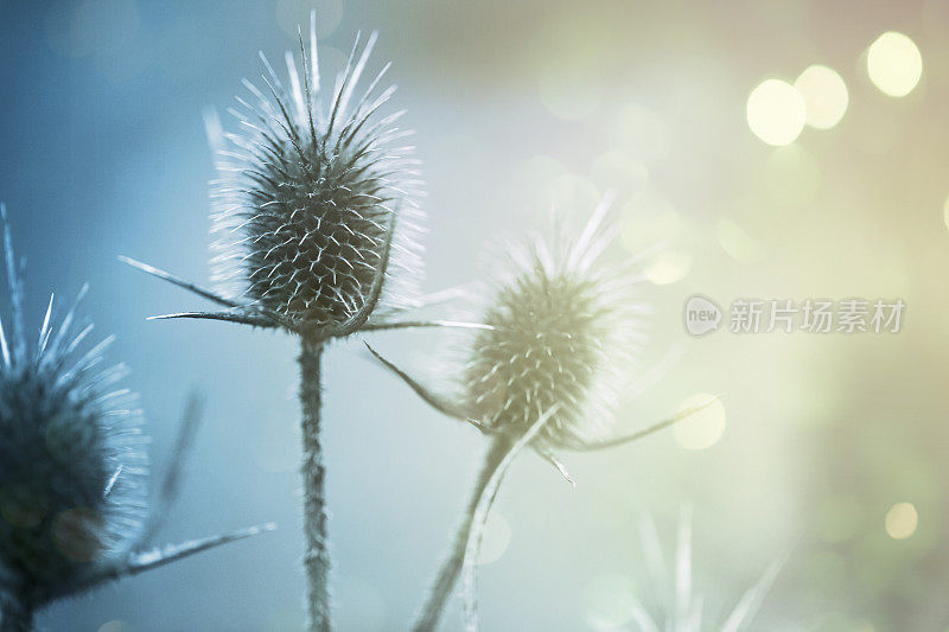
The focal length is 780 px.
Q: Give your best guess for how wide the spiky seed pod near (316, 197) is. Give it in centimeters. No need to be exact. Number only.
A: 4
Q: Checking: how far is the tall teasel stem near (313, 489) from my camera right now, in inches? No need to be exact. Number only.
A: 6
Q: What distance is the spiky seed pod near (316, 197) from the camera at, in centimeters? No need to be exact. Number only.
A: 16
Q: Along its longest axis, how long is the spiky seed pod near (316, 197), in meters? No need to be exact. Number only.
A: 0.06
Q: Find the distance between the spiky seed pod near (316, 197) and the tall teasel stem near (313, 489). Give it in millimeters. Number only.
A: 59
